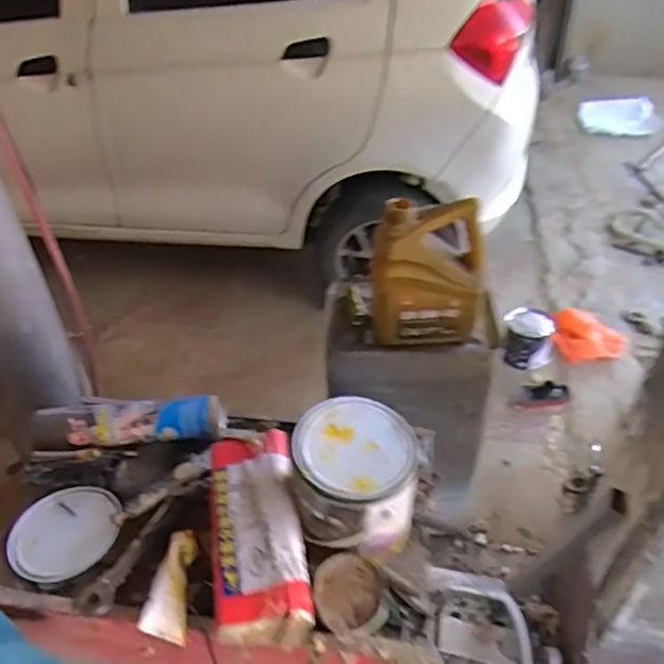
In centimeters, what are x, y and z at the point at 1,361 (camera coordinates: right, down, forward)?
(-76.3, 6.8, 142.4)

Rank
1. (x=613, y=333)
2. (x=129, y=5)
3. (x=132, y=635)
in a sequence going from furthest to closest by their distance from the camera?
(x=613, y=333) → (x=129, y=5) → (x=132, y=635)

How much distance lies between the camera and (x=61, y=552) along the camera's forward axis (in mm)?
804

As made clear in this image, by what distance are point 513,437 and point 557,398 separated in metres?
0.18

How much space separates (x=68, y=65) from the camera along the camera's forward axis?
2.14 m

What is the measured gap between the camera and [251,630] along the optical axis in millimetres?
659

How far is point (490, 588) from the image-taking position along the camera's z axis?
1050 millimetres

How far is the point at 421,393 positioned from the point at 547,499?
698 mm

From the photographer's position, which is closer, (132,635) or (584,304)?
(132,635)

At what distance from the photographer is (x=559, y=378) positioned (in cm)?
195.1

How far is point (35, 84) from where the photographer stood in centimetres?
197.5

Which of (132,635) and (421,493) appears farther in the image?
(421,493)

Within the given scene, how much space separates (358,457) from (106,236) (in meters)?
1.83

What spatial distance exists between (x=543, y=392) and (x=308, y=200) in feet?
3.24

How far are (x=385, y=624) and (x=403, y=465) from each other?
19.8 cm

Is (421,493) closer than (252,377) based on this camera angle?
Yes

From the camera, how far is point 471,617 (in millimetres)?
1402

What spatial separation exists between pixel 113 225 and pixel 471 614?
172.0 cm

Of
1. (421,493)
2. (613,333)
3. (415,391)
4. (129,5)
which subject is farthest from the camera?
(613,333)

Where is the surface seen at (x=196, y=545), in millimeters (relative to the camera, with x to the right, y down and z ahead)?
(-176, 277, 798)

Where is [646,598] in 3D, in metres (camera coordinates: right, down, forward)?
(0.530, 0.449, 1.018)

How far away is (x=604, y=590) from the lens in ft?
3.55

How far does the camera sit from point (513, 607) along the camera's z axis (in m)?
1.06
